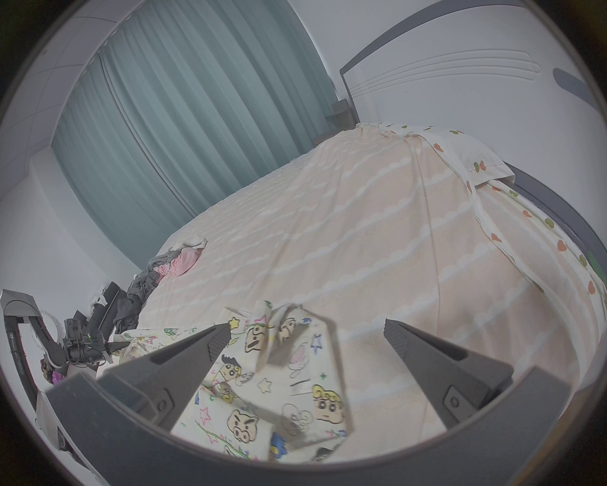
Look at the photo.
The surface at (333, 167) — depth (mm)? 449 mm.
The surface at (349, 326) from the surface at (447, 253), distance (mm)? 166 mm.
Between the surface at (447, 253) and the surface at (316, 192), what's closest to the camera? The surface at (447, 253).
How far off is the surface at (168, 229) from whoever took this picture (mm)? 1598 mm.
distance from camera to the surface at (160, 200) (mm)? 1375 mm.
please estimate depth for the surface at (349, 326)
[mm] 199 mm.
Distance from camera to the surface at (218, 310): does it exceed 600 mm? No.
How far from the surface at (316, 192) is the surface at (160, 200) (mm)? 1839 mm.
